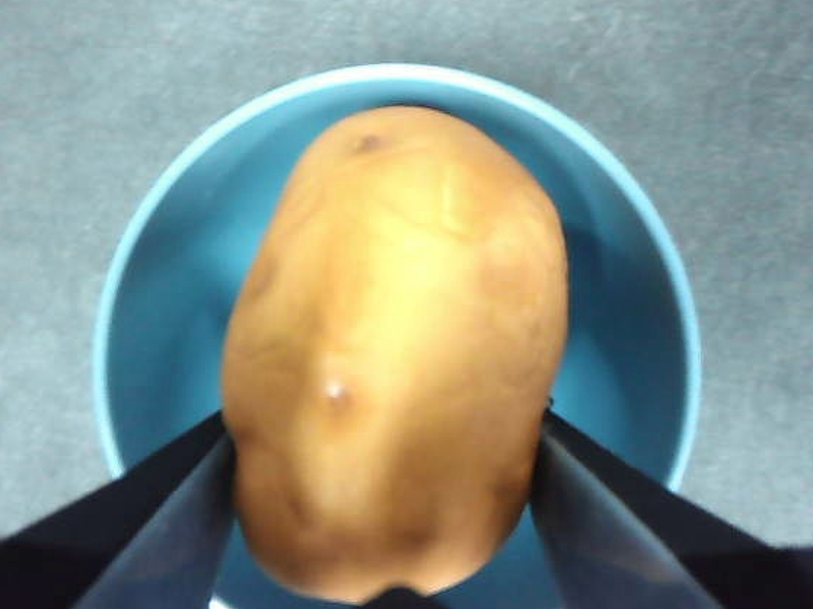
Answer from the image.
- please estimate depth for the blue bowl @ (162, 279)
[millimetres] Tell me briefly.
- The blue bowl @ (162, 279) lies at roughly 148 mm from the camera.
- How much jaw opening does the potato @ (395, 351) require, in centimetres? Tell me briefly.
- The width across the potato @ (395, 351) works out to 5.4 cm.
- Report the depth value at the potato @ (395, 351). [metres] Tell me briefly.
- The distance from the camera to the potato @ (395, 351) is 0.091 m.
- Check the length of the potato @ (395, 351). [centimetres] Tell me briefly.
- Measured along its longest side, the potato @ (395, 351) is about 8.0 cm.
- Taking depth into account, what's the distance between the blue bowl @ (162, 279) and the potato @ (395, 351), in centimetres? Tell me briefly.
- From the blue bowl @ (162, 279) to the potato @ (395, 351) it is 7.7 cm.
